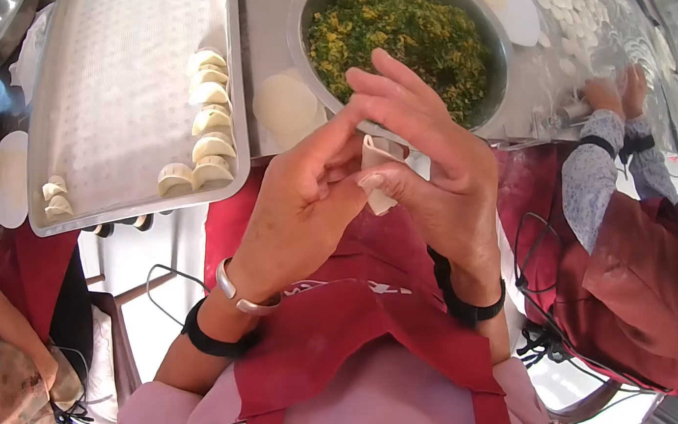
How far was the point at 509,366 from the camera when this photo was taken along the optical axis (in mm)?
250

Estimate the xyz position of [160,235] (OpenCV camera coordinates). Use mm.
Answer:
(-650, 81, 961)

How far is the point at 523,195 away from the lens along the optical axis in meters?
0.501

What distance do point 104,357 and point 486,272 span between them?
2.523 feet

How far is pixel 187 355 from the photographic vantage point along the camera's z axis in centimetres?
21.6

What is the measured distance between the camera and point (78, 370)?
0.395 m

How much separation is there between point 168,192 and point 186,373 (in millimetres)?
235

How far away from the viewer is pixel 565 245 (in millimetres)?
416

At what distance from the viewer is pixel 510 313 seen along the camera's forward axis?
0.549 metres

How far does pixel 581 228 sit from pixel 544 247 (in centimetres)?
16.4

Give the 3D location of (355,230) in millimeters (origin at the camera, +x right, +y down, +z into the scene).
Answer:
(24, 26, 429)

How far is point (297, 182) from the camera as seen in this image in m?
0.172

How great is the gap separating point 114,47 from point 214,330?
1.594 ft

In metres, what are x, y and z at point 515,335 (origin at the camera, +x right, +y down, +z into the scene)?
(0.390, 0.258, 0.535)

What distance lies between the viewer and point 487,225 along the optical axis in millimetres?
185

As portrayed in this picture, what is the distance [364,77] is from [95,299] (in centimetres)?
73.9

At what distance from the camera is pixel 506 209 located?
0.524 metres
